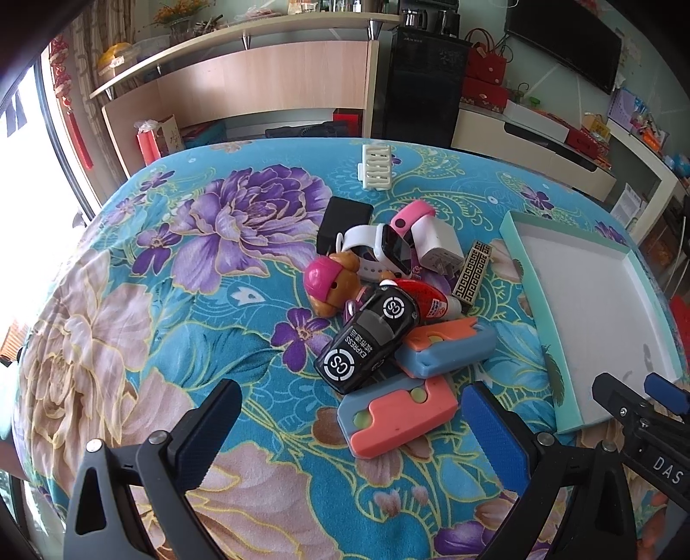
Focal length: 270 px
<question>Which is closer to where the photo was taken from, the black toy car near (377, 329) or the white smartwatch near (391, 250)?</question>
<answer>It's the black toy car.</answer>
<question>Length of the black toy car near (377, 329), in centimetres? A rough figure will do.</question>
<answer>Estimated 7 centimetres.</answer>
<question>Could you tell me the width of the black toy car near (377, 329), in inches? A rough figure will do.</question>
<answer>Somewhere near 1 inch.</answer>
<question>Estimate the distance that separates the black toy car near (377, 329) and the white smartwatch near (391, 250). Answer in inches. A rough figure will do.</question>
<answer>About 3 inches, straight-line.</answer>
